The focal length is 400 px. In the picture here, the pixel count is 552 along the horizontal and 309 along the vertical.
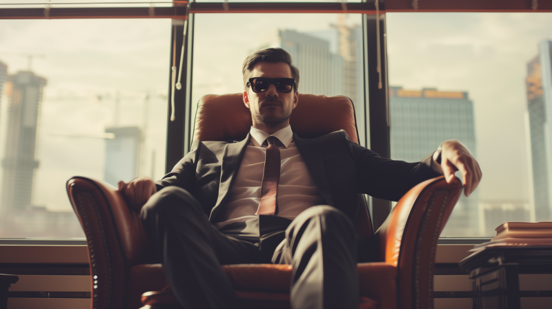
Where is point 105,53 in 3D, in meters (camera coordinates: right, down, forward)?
(-1.03, -0.61, 2.42)

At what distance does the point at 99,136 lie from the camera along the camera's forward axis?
2.34 m

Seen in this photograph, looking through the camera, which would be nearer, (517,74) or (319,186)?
(319,186)

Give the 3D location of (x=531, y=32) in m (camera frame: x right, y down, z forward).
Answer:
(1.51, -0.72, 2.37)

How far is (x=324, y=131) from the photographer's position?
6.03ft

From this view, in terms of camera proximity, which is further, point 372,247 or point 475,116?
point 475,116

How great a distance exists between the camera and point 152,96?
2.37 metres

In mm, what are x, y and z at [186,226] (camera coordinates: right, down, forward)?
(-217, 175, 972)

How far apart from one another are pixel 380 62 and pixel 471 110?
59 centimetres

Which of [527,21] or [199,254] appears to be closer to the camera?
[199,254]

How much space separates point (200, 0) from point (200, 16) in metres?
0.10

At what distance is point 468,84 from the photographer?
2322 millimetres

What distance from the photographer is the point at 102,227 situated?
3.71 feet

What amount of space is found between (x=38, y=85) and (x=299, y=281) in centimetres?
222

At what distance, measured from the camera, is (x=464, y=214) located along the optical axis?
7.28 feet

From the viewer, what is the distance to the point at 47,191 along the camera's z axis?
7.47ft

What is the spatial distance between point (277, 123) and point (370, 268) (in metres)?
0.86

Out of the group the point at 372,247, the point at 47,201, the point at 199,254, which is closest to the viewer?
the point at 199,254

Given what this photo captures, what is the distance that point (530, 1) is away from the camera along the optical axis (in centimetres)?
227

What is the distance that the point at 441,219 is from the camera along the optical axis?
1.10m

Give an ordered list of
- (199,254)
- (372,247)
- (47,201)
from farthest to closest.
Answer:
(47,201) → (372,247) → (199,254)

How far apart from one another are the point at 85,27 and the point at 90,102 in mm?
490

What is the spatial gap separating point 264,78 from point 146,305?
3.44 ft
